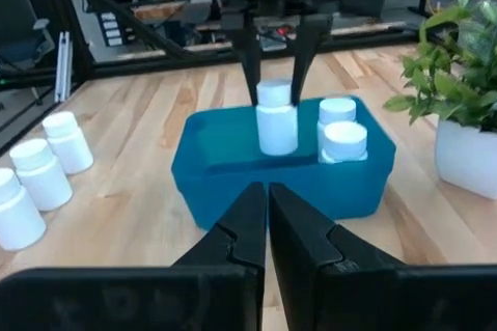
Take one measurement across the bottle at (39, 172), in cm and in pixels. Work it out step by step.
True span ≈ 7.7 cm
Opposite edges: (23, 142), (58, 206)
Apparent span = sqrt((58 - 23)^2 + (206 - 142)^2) = 73 px
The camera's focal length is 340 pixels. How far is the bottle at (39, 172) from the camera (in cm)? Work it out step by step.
Depth = focal length * true span / apparent span = 340 * 7.7 / 73 = 35.9 cm
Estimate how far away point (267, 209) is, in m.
0.09
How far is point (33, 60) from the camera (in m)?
3.27
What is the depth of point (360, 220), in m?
0.30
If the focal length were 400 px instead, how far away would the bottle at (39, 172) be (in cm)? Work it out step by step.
Depth = focal length * true span / apparent span = 400 * 7.7 / 73 = 42.2 cm
